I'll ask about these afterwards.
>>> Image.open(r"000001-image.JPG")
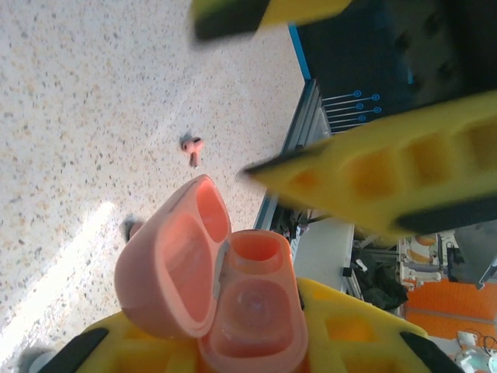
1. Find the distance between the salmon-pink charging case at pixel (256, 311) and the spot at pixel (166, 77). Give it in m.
0.277
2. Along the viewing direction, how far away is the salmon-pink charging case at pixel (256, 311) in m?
0.066
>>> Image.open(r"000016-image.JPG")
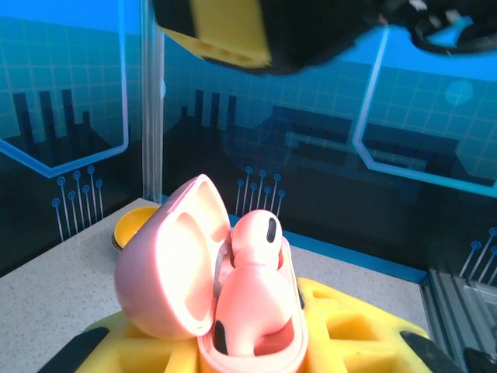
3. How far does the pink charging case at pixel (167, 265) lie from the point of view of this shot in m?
0.051
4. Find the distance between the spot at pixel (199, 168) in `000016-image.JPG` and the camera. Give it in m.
0.800
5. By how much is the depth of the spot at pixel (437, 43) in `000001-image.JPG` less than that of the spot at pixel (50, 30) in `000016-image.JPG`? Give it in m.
0.395
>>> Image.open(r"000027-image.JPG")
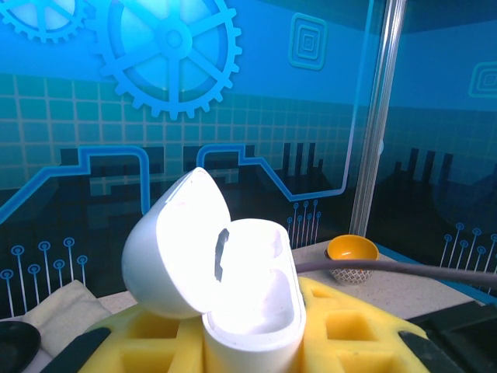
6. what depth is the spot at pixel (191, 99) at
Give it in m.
0.598
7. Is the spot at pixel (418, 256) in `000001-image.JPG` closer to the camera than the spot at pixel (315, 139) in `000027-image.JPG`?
no
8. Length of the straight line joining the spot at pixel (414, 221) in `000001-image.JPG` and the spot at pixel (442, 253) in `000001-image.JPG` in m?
3.703
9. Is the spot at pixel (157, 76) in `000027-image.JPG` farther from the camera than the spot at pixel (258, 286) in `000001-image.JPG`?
yes
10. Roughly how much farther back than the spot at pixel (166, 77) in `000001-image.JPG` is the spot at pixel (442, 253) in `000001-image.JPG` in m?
2.819
